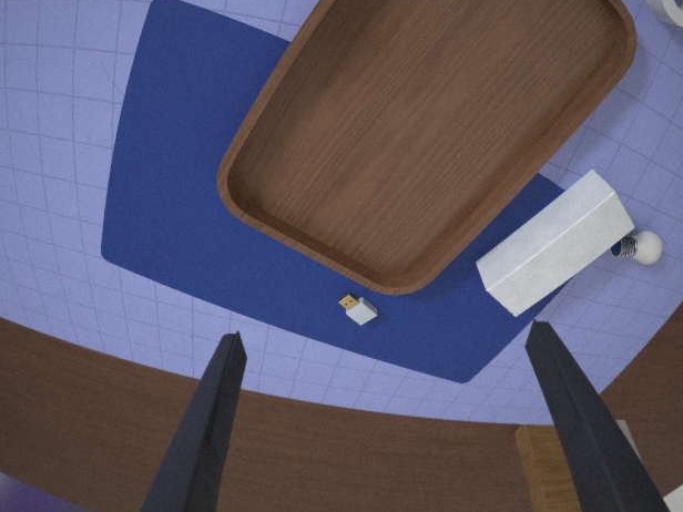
the spot at pixel <497, 352> camera distance ... 0.373 m
the block located at <554, 244> depth ... 0.254 m
the plug located at <357, 308> depth value ... 0.328 m
the block located at <554, 244> distance from the bulb located at <639, 247> ... 0.093 m
point-to-point distance the plug located at <357, 308>–the tray located at <418, 120> ... 0.157 m
